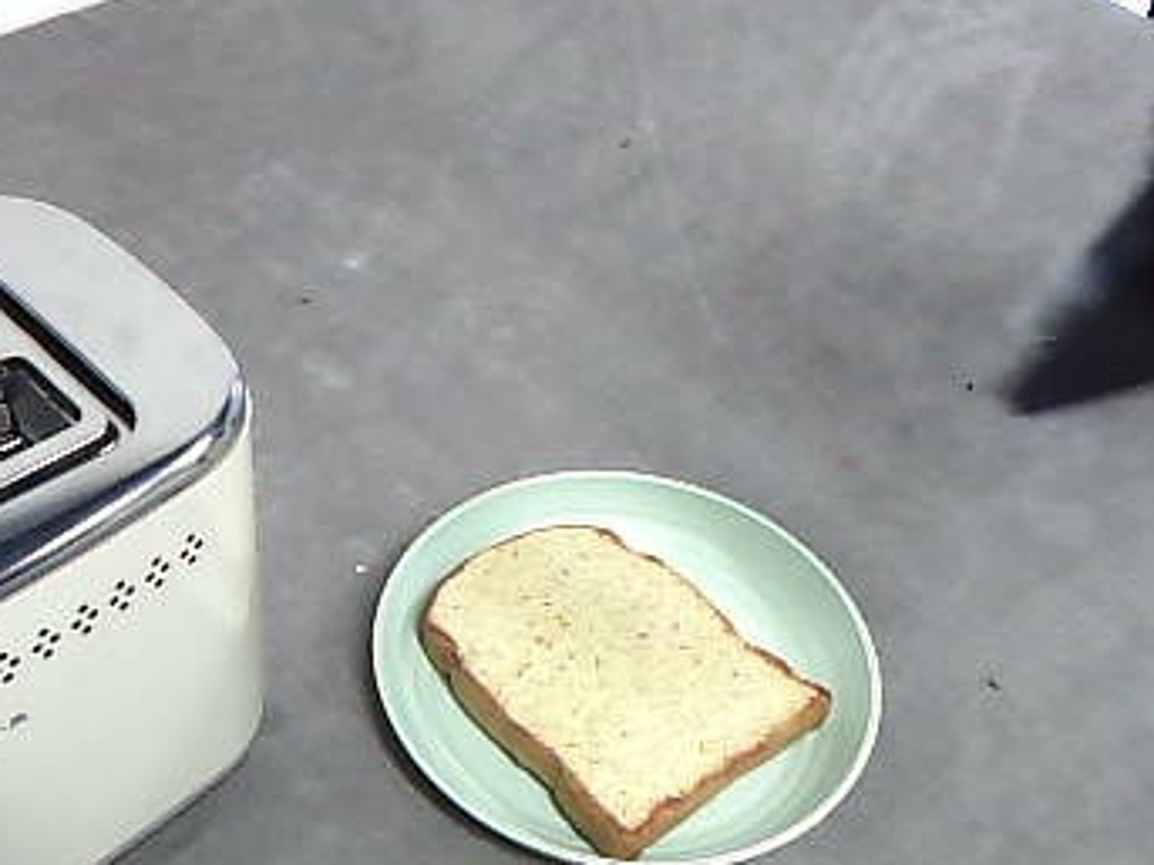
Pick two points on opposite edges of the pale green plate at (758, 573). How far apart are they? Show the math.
Real span ≈ 20.1 cm
Edges: (378, 673), (876, 673)
Span in the image = 876 - 378 = 498 px
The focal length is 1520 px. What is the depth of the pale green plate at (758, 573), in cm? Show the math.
Depth = focal length × real span / span in the image = 1520 × 20.1 / 498 = 61.3 cm
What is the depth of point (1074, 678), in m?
0.635
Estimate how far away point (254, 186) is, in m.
0.814
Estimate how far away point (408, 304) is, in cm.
76.1
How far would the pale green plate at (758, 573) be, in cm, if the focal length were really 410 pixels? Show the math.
Depth = focal length × real span / span in the image = 410 × 20.1 / 498 = 16.5 cm
